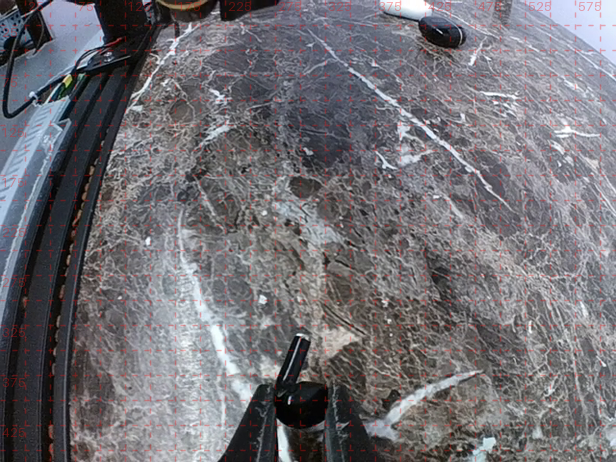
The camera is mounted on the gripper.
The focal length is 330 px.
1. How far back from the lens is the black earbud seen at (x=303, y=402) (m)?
The black earbud seen at (x=303, y=402) is at a depth of 0.082 metres.
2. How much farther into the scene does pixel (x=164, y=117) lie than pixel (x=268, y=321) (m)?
Measured from the camera, pixel (x=164, y=117) sits behind pixel (x=268, y=321) by 0.092 metres.
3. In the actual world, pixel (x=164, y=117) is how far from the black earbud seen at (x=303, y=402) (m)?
Straight-line distance, pixel (x=164, y=117) to the black earbud seen at (x=303, y=402): 0.222 metres.
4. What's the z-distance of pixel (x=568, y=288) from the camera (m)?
Measured from the camera, pixel (x=568, y=288) is 0.131 metres away.
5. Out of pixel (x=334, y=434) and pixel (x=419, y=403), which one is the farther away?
Of the pair pixel (x=334, y=434) and pixel (x=419, y=403), the one farther out is pixel (x=419, y=403).
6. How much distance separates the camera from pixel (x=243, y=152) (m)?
The camera depth at pixel (x=243, y=152) is 0.196 metres.
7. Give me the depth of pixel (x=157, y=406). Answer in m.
In camera coordinates, pixel (x=157, y=406) has a depth of 0.114 metres.
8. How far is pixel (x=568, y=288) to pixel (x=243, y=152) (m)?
The Euclidean distance from pixel (x=568, y=288) to pixel (x=243, y=152) measures 0.202 metres.
